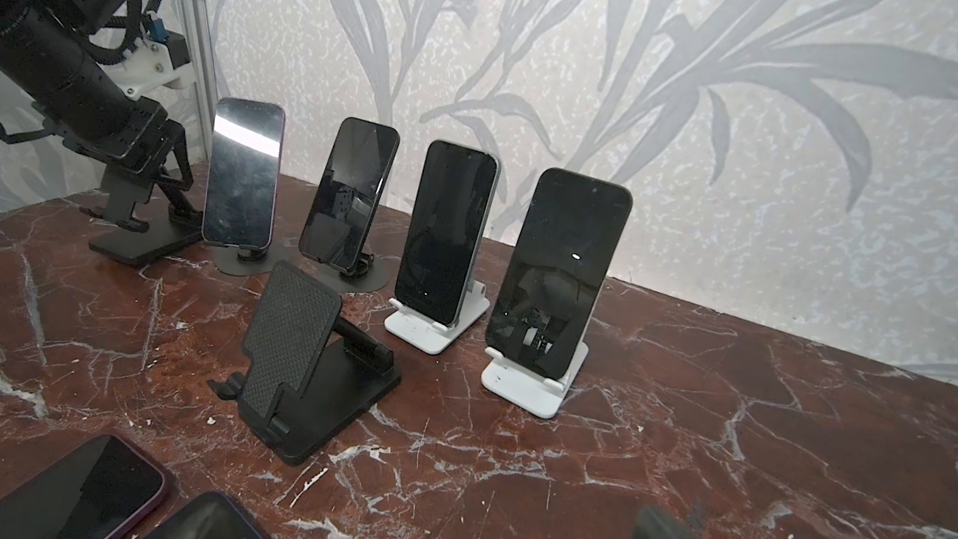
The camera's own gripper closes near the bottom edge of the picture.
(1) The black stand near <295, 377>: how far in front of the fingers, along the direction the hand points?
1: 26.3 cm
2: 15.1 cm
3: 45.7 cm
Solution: 2
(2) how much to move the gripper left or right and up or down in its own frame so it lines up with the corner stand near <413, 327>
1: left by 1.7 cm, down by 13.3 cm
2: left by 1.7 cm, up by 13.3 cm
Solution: 1
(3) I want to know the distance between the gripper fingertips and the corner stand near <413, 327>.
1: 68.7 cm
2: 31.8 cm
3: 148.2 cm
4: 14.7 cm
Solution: 2
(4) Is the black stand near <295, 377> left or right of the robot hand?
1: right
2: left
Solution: 2
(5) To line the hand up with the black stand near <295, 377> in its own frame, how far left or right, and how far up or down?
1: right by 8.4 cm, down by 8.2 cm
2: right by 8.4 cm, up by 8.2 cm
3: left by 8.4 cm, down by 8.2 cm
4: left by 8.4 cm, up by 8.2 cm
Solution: 3
